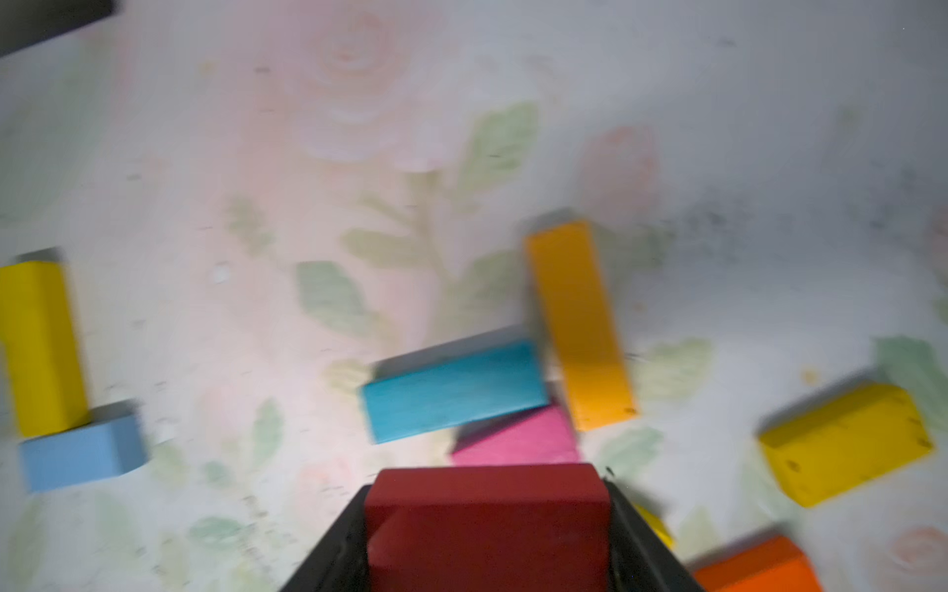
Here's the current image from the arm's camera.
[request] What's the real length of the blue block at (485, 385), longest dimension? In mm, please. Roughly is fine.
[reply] 89 mm
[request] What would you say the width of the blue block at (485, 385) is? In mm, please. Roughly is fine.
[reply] 29 mm
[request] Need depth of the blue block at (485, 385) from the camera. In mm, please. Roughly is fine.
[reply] 162 mm
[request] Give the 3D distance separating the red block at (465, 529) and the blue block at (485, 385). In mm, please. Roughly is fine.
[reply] 90 mm
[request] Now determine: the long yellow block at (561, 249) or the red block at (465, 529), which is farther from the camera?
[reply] the long yellow block
